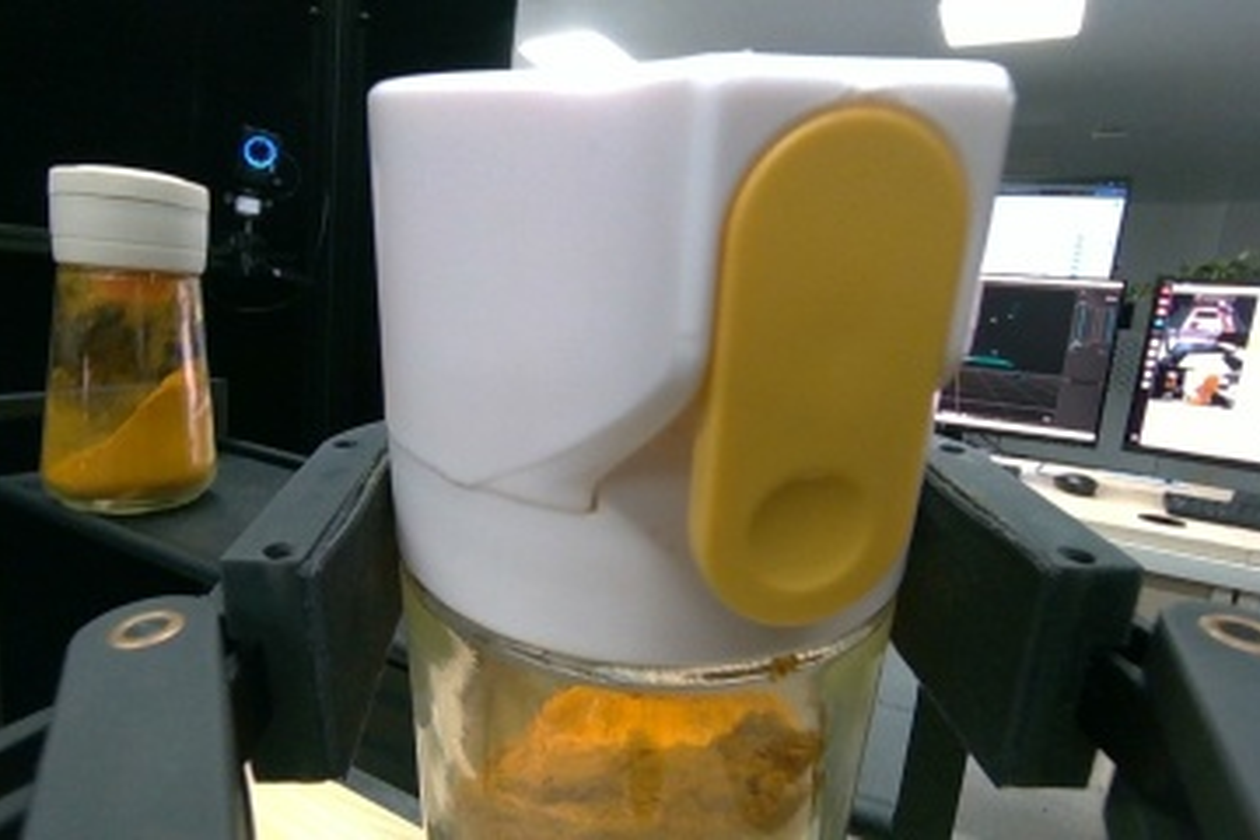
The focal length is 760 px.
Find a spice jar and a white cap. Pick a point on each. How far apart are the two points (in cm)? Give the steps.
Spice jar: at (127, 428), depth ≈ 28.2 cm
White cap: at (127, 211), depth ≈ 26.5 cm
Difference in the image plane ≈ 7.7 cm
Depth difference = 28.2 − 26.5 = 1.7 cm
Total distance = √(difference in the image plane² + depth difference²) = √(7.7² + 1.7²) = 7.9 cm
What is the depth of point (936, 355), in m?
0.06
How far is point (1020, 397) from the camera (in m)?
1.63
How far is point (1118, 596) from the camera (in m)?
0.07
